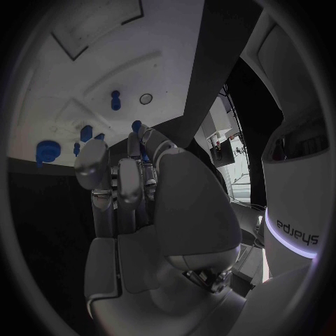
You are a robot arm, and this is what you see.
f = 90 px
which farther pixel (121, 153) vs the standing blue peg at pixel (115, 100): Pixel (121, 153)
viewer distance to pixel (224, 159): 155.4 centimetres
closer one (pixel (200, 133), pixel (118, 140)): Pixel (118, 140)
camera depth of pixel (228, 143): 143.2 centimetres
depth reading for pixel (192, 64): 10.8 centimetres
